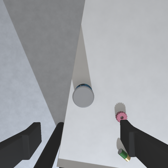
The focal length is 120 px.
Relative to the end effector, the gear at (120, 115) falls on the right.
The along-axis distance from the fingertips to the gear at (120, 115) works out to 0.358 m.
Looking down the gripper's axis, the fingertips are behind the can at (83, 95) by 0.262 m.
